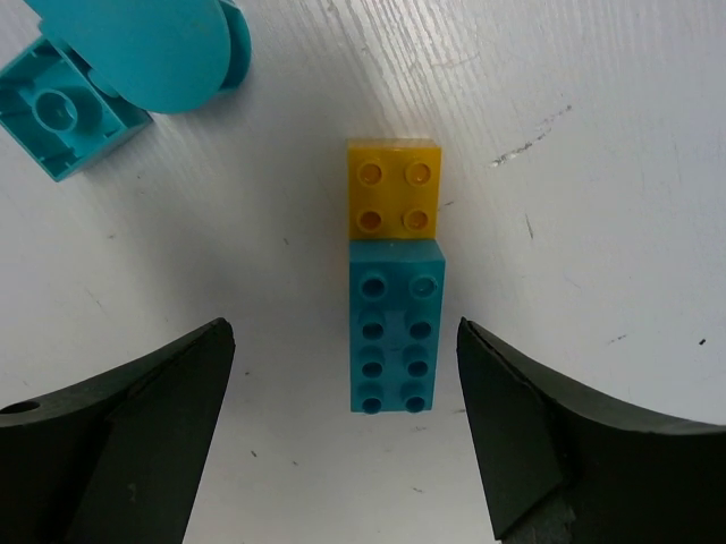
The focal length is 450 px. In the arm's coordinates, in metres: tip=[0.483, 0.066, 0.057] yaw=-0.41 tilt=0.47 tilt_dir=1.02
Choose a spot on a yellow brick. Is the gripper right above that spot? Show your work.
Yellow brick: at (394, 175)
Where the gripper would land: (344, 322)
Gap right in the image ≈ 0.018 m
Gap up in the image ≈ 0.047 m
Image right, in the arm's axes = (cos(yaw), sin(yaw)) = (cos(-0.41), sin(-0.41)) = (0.917, -0.399)
Image up, in the arm's axes = (-sin(yaw), cos(yaw)) = (0.399, 0.917)
Move = gap right * image right + gap up * image up = 0.018 * (0.917, -0.399) + 0.047 * (0.399, 0.917) = (0.035, 0.036) m
Goal = tip + move = (0.483, 0.066) + (0.035, 0.036) = (0.518, 0.102) m
Length of the move = sqrt(0.035^2 + 0.036^2) = 0.050 m
Lined up (within 0.02 m)? 0.050 >= 0.02, so no
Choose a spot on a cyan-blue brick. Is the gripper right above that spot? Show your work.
Cyan-blue brick: at (397, 274)
Where the gripper would land: (344, 322)
Gap right in the image ≈ 0.018 m
Gap up in the image ≈ 0.017 m
Image right, in the arm's axes = (cos(yaw), sin(yaw)) = (cos(-0.41), sin(-0.41)) = (0.917, -0.399)
Image up, in the arm's axes = (-sin(yaw), cos(yaw)) = (0.399, 0.917)
Move = gap right * image right + gap up * image up = 0.018 * (0.917, -0.399) + 0.017 * (0.399, 0.917) = (0.023, 0.008) m
Goal = tip + move = (0.483, 0.066) + (0.023, 0.008) = (0.506, 0.074) m
Length of the move = sqrt(0.023^2 + 0.008^2) = 0.024 m
Lined up (within 0.02 m)? 0.024 >= 0.02, so no
